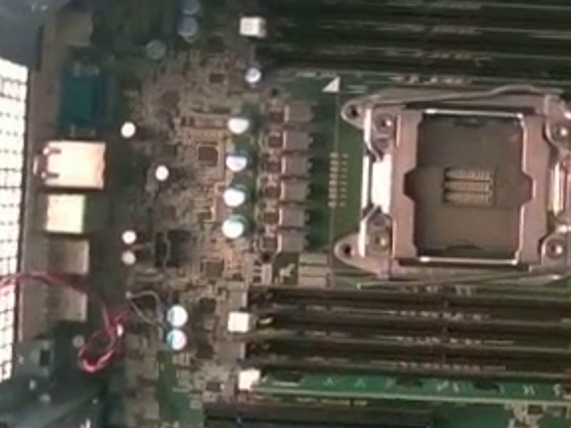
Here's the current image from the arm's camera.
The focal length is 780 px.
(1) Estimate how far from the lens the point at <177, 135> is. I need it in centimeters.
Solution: Maybe 32.4 centimeters.
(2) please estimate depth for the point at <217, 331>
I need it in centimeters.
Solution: 32.5 centimeters.
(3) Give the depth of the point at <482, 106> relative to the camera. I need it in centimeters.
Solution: The depth is 30.6 centimeters.
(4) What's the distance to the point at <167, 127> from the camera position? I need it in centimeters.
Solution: The camera is 32.5 centimeters from the point at <167, 127>.
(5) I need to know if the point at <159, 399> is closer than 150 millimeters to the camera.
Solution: No.
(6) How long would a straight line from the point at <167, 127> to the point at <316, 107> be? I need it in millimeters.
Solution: Roughly 61 millimeters in a straight line.
